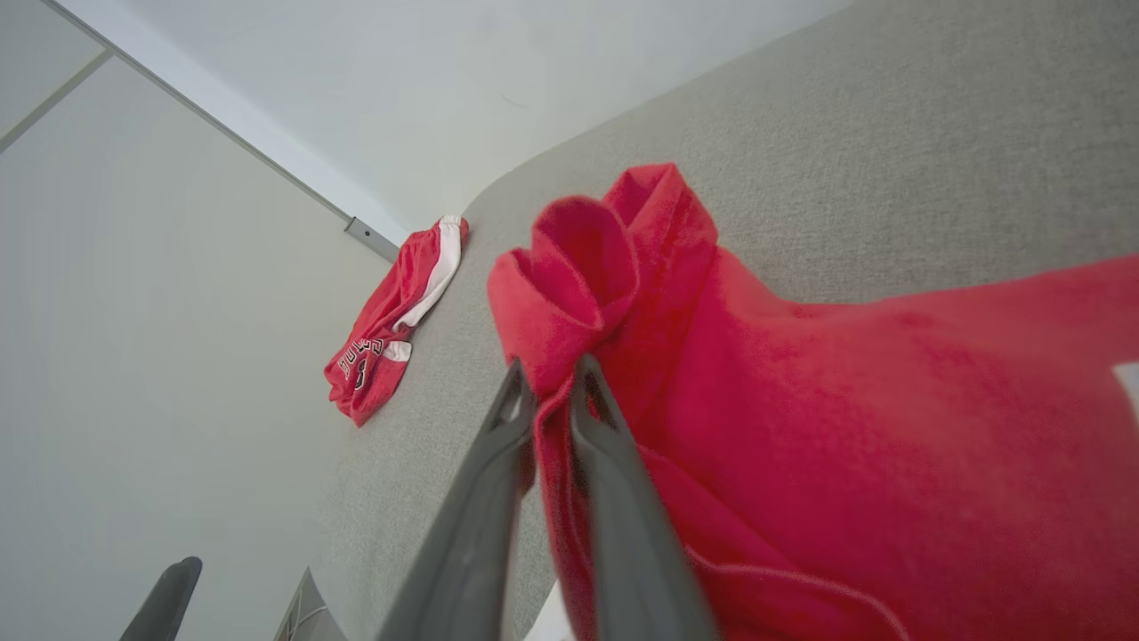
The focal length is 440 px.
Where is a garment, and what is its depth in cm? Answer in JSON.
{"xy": [366, 368], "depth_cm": 38.5}
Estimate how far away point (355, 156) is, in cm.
88.7
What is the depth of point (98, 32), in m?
0.761
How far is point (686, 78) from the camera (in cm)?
48.3
